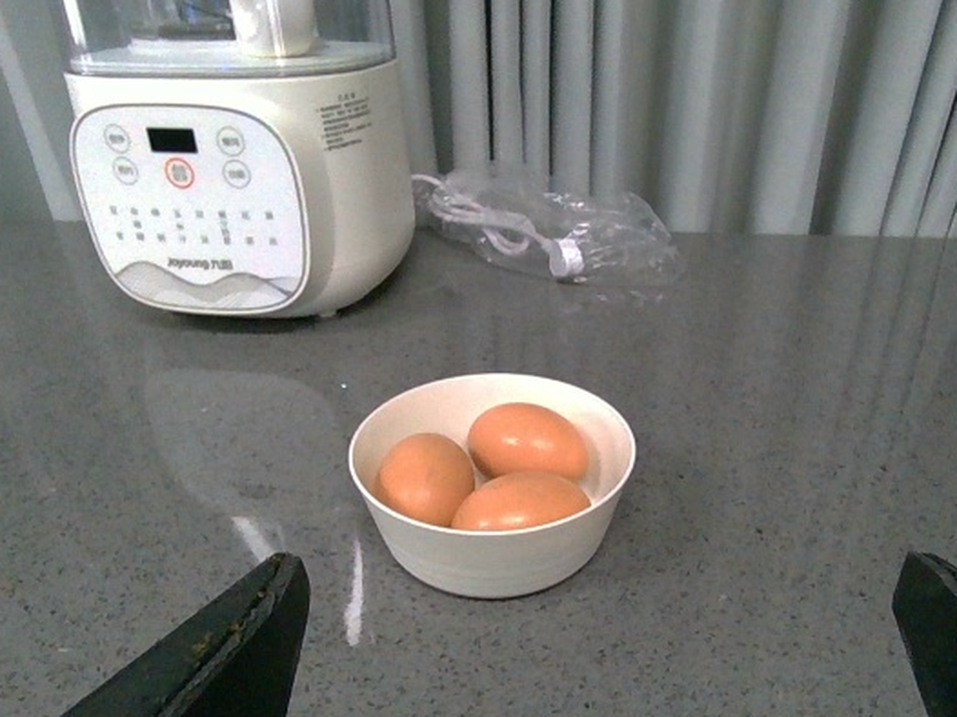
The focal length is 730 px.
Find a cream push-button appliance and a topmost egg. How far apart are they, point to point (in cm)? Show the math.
Cream push-button appliance: at (239, 142), depth ≈ 42.8 cm
Topmost egg: at (517, 437), depth ≈ 32.7 cm
Gap across the image ≈ 24.0 cm
Depth gap = 42.8 - 32.7 = 10.1 cm
Distance = √(gap across the image² + depth gap²) = √(24.0² + 10.1²) = 26.0 cm
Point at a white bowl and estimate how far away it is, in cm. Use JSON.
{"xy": [521, 561], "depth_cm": 26.9}
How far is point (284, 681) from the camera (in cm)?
9.3
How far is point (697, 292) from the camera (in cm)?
57.7
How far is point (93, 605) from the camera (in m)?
0.29
